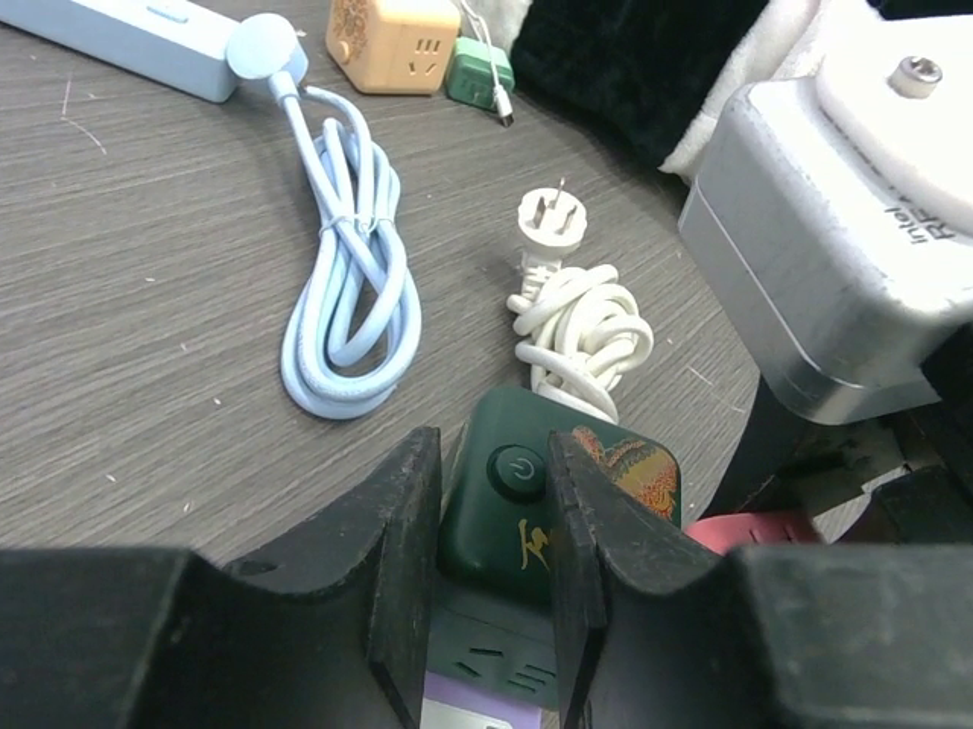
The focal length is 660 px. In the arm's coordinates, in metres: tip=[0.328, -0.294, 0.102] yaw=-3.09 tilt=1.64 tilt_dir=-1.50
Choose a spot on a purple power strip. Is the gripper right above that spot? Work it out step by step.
Purple power strip: at (450, 691)
Spot straight below the gripper: (490, 447)
Gap right in the picture ≈ 0.008 m (as if seen from straight overhead; perspective puts the point's pixel left of the landing spot)
Gap up in the picture ≈ -0.037 m
Picture right, in the arm's axes = (cos(yaw), sin(yaw)) = (cos(-3.09), sin(-3.09)) = (-0.999, -0.052)
Picture up, in the arm's axes = (-sin(yaw), cos(yaw)) = (0.052, -0.999)
Move = gap right × picture right + gap up × picture up = 0.008 × (-0.999, -0.052) + (-0.037) × (0.052, -0.999) = (-0.010, 0.037) m
New position = tip + move = (0.328, -0.294) + (-0.010, 0.037) = (0.318, -0.257) m
Distance to move = √((-0.010)² + 0.037²) = 0.038 m
Lined up (within 0.02 m)? 0.038 ≥ 0.02, so no
